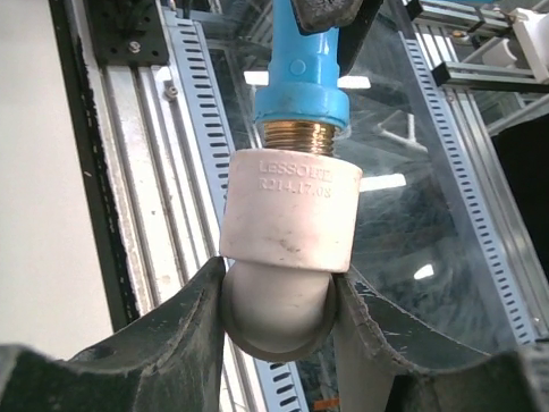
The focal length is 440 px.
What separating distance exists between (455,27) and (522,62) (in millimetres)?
162

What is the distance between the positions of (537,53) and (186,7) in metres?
0.65

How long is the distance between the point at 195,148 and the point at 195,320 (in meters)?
0.36

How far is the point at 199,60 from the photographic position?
47.6 centimetres

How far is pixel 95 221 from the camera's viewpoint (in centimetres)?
37.8

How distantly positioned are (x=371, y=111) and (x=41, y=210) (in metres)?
0.41

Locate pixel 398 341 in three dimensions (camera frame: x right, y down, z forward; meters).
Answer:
(0.023, 0.025, 0.079)

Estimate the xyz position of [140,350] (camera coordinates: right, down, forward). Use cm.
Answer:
(-2.3, 2.5, 7.7)

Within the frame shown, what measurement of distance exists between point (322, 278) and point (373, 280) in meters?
0.39

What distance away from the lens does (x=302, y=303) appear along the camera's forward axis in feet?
0.34

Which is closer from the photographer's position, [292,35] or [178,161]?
[292,35]

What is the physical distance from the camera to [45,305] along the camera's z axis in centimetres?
33.3

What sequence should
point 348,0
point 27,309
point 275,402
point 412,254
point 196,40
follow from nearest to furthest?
point 348,0 → point 27,309 → point 275,402 → point 196,40 → point 412,254

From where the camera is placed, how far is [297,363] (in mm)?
414

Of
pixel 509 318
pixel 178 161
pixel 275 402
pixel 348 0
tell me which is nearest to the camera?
pixel 348 0

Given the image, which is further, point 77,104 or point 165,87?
point 165,87

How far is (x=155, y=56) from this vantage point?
444 mm

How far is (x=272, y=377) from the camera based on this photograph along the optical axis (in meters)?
0.40

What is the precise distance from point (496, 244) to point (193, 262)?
0.45m

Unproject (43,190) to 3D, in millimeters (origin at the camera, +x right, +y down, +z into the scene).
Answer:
(-187, -13, 360)

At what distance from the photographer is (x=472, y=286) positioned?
22.52 inches

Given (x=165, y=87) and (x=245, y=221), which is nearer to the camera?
(x=245, y=221)

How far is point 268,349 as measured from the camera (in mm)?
117
